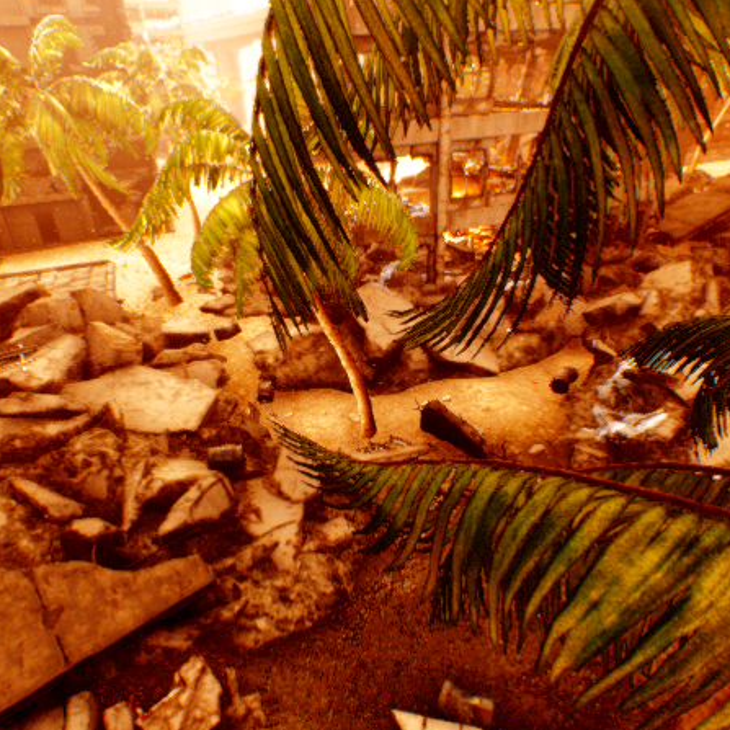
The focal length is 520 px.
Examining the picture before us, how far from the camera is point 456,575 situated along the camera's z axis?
1.82 metres

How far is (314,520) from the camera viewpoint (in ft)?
38.0

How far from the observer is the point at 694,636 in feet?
4.29

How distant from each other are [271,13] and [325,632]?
981 cm

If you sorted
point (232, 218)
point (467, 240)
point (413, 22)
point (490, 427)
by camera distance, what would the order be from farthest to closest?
1. point (467, 240)
2. point (490, 427)
3. point (232, 218)
4. point (413, 22)

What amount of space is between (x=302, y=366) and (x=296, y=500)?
6.35 metres

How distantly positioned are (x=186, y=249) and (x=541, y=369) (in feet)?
80.7

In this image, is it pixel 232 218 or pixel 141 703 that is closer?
pixel 141 703

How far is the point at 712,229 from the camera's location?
24995 mm

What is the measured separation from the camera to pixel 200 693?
25.1ft

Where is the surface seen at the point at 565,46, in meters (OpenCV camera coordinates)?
(2.23, -3.55, 5.98)

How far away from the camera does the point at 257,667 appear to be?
8966 mm

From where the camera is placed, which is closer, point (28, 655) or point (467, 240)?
point (28, 655)

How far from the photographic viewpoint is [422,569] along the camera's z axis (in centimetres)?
1079

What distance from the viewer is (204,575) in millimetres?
9258

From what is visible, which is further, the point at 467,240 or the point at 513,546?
the point at 467,240

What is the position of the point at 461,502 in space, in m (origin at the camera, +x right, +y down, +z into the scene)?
(2.22, 3.20, 12.18)

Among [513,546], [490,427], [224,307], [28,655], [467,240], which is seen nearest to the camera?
[513,546]

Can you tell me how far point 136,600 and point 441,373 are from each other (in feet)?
35.1

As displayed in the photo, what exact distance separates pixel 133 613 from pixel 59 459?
4.92 metres

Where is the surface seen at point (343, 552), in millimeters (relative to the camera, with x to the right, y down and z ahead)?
(-475, 4052, 11166)

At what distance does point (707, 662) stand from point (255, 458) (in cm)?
1308

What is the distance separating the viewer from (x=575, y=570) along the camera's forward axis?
2.35 meters
